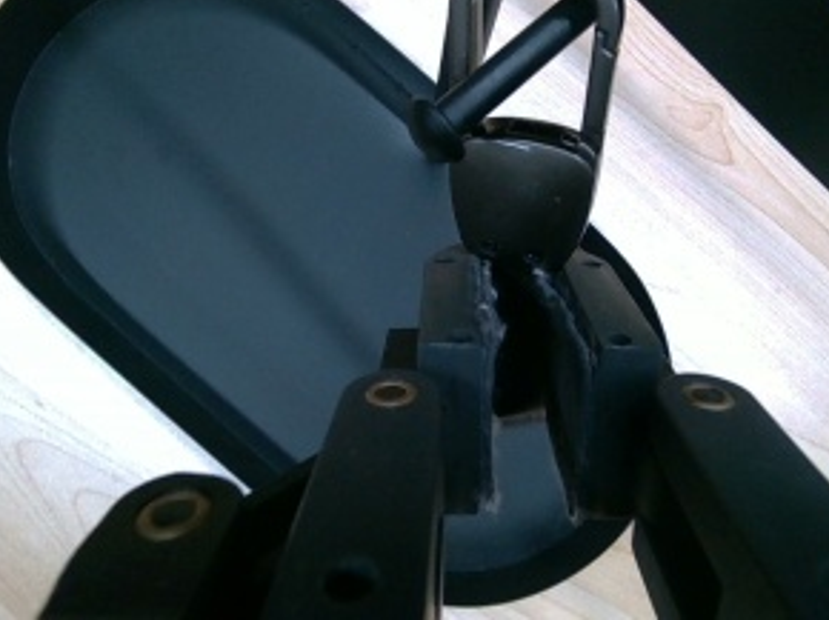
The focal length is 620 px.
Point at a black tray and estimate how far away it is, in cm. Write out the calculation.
Pixel: (207, 198)
Edge pixels: (72, 327), (347, 13)
Size in pixels = sqrt((347 - 72)**2 + (327 - 13)**2) = 417 px
Actual size ~ 16.7 cm
Depth = focal length * actual size / size in pixels = 620 * 16.7 / 417 = 24.8 cm
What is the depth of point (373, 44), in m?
0.26
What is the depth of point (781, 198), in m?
0.28
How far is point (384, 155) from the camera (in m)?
0.26
